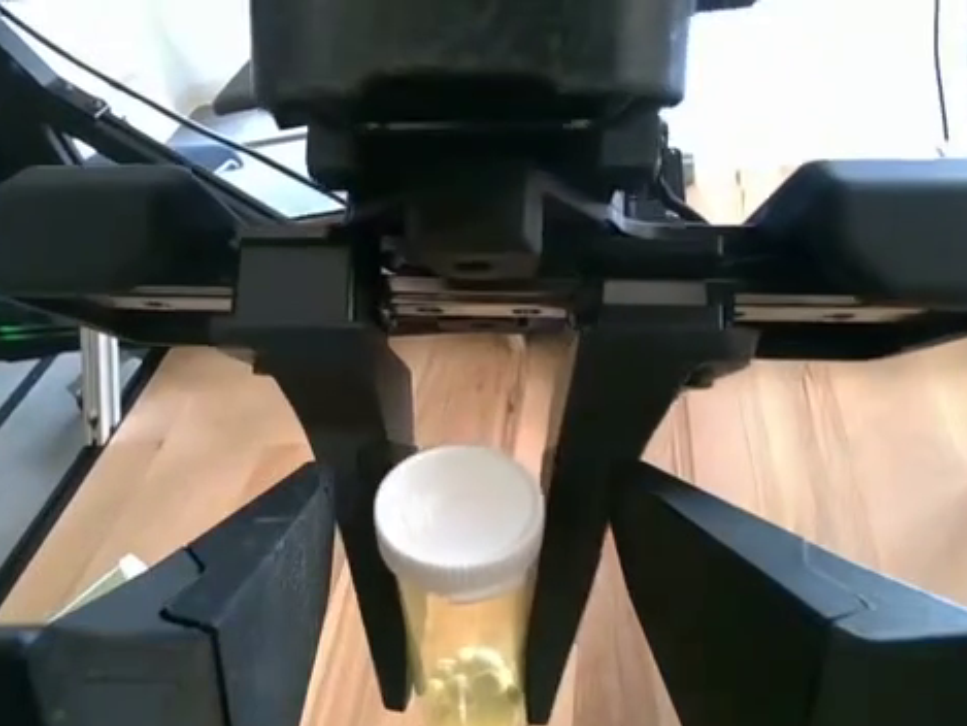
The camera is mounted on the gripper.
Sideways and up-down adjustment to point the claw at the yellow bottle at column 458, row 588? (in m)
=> 0.005 left, then 0.010 down
